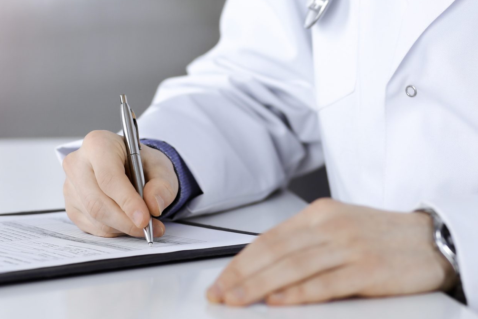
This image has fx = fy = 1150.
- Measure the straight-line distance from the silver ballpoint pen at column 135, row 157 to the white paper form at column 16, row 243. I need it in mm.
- 125 millimeters
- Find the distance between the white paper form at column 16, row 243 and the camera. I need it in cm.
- 88.1 centimeters
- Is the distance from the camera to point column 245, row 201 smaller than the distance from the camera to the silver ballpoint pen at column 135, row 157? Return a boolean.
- False
